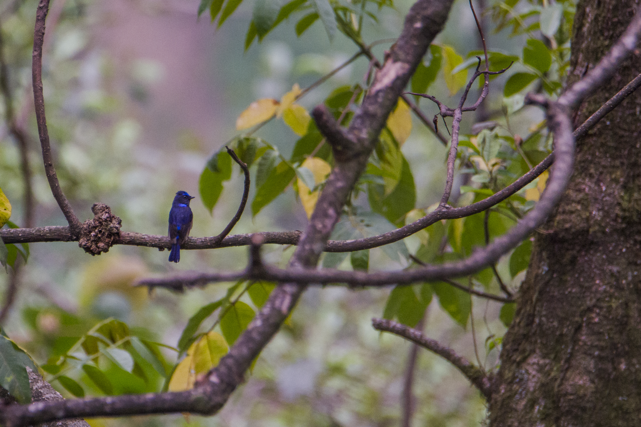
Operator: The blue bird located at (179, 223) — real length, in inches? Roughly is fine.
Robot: About 6 in, I think.
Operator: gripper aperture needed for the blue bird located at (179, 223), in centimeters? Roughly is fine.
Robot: roughly 5 cm
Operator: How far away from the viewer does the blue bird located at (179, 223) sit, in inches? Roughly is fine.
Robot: Close to 59 in.
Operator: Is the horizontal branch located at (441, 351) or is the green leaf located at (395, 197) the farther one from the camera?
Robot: My answer is the green leaf.
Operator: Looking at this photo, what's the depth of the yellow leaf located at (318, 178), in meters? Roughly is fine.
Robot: Somewhere near 1.42 m.
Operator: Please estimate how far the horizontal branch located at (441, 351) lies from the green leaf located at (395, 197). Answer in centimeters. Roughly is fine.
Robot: I get 45 cm.
